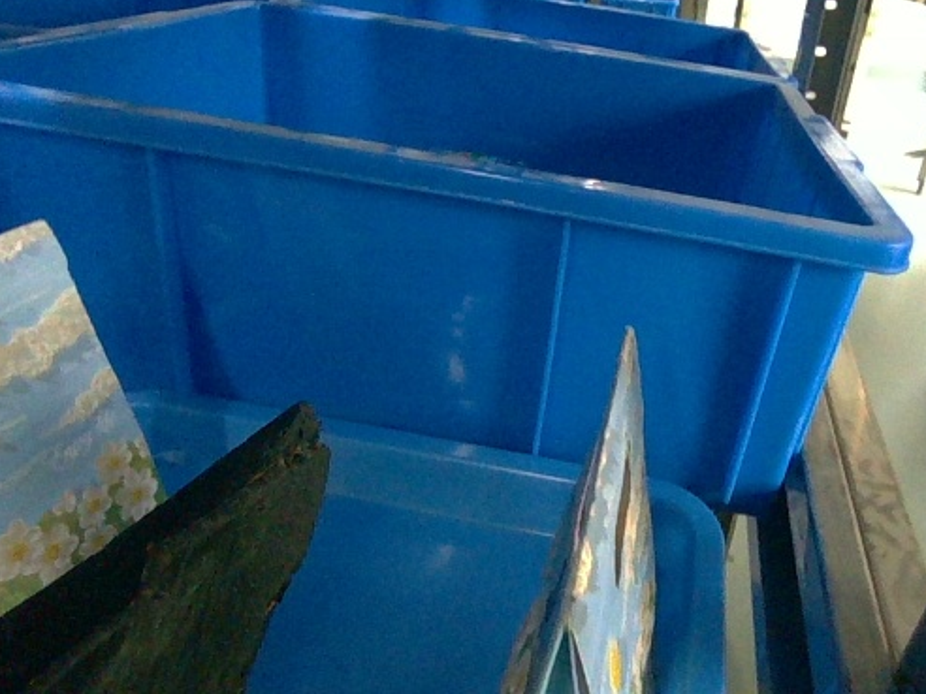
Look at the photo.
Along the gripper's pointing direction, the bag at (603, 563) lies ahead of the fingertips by 0.045 m.
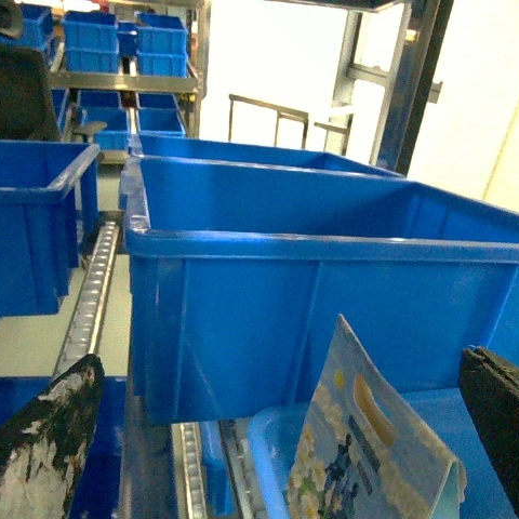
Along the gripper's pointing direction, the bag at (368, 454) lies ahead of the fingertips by 0.077 m.
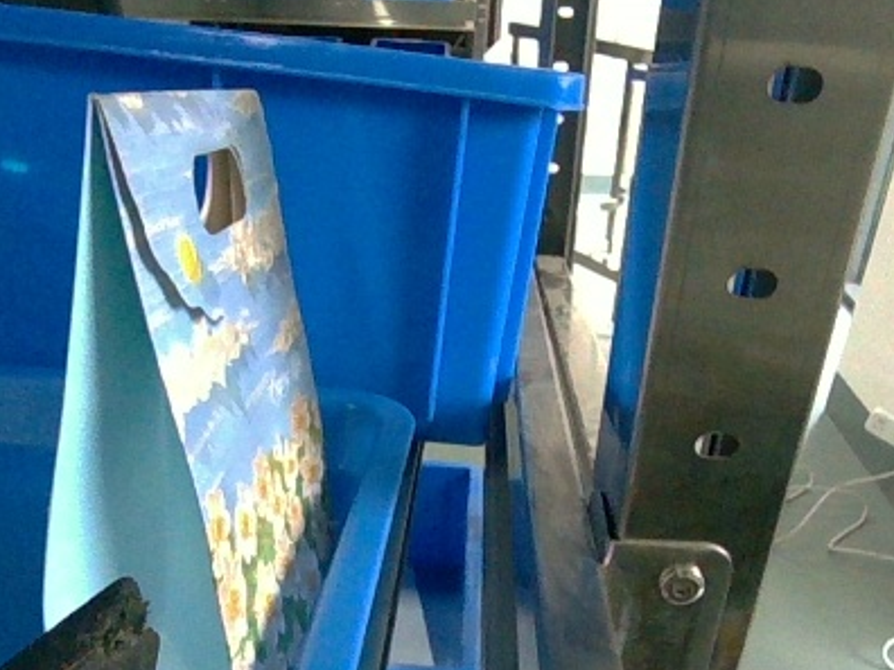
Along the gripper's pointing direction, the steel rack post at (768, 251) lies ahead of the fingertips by 0.144 m.
